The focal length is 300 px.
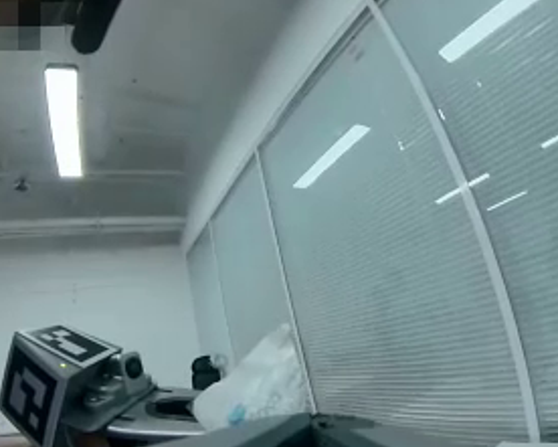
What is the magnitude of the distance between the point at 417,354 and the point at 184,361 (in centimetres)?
299.3

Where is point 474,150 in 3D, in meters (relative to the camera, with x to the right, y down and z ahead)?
(0.557, -0.226, 0.778)

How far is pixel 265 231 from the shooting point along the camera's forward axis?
73.74 inches

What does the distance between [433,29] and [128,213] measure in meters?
3.595

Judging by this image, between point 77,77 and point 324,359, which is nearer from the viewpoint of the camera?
point 324,359

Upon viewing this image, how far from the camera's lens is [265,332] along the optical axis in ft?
6.203

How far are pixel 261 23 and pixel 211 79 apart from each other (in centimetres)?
96.8

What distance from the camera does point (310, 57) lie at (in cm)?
145.0

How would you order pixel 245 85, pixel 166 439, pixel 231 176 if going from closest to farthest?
pixel 166 439 < pixel 245 85 < pixel 231 176

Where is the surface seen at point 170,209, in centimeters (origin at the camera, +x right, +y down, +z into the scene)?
(-135.0, -19.2, 375.7)

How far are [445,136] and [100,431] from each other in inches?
40.17

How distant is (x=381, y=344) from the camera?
1.068 m

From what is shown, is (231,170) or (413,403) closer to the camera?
(413,403)

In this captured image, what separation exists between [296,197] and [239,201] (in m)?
0.736

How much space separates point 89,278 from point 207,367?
1.755 meters

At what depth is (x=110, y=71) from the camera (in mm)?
2420

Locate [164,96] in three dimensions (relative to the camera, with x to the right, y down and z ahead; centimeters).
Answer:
(-108.9, -122.1, 279.3)

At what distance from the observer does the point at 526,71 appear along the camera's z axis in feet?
2.071

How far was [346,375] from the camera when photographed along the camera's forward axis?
1229 mm

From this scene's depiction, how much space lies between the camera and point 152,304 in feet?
11.134

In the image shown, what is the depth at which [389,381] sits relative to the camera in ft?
3.345

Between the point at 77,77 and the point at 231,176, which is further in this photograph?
the point at 231,176

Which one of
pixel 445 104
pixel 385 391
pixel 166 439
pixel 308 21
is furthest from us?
pixel 308 21
